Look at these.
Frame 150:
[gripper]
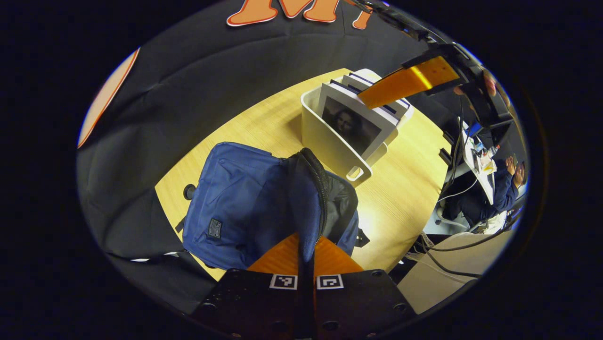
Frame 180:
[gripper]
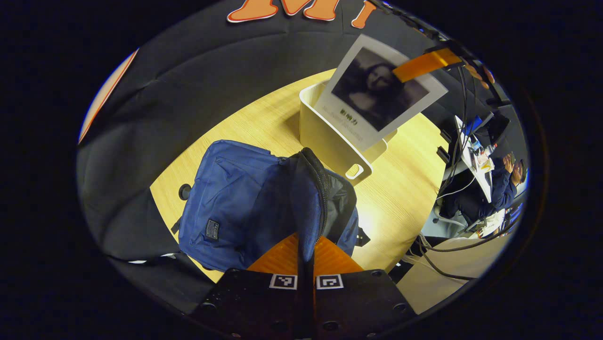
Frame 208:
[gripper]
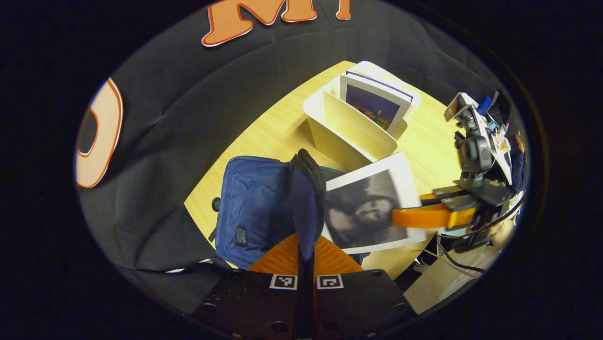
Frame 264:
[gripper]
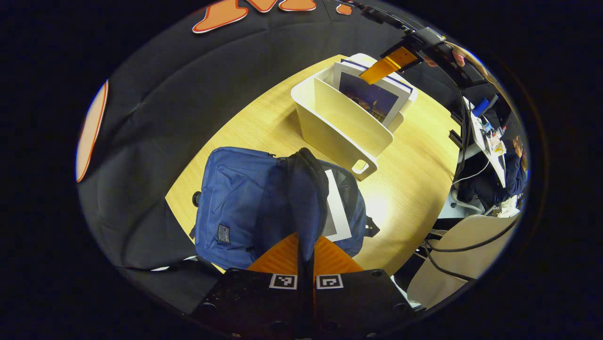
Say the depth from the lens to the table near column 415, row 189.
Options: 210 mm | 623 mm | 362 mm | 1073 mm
362 mm
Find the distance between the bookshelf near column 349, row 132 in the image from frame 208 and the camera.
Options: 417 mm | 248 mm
417 mm
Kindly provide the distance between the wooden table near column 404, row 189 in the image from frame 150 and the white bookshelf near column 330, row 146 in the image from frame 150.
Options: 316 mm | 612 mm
316 mm
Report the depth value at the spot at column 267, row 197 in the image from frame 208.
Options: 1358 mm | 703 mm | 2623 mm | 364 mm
364 mm
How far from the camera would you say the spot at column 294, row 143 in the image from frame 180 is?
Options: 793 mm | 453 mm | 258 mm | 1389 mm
453 mm
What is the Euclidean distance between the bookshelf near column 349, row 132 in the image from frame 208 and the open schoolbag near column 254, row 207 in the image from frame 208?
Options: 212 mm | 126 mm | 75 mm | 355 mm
355 mm
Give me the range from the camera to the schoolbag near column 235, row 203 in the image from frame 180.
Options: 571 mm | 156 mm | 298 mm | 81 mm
298 mm
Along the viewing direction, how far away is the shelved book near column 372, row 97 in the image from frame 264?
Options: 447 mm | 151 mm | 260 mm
260 mm
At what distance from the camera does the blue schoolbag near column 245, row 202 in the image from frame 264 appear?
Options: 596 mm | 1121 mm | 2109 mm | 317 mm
317 mm
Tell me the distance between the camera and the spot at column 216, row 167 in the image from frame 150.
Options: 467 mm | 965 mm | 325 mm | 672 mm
325 mm
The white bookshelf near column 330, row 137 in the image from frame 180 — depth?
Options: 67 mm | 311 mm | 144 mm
311 mm
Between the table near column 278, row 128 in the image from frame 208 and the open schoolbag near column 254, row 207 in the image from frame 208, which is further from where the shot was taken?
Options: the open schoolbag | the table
the table
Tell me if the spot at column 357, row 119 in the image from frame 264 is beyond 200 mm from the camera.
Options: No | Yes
Yes
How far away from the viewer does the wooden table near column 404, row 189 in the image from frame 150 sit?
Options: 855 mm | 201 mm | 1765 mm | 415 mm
415 mm
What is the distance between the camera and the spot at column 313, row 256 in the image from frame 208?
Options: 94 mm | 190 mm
94 mm
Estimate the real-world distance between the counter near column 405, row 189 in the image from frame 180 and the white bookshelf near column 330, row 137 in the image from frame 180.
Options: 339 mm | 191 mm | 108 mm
339 mm
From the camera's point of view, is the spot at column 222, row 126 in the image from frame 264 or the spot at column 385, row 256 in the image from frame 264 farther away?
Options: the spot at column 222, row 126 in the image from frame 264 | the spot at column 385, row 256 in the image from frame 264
the spot at column 222, row 126 in the image from frame 264
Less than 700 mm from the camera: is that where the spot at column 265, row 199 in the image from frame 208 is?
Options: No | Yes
Yes
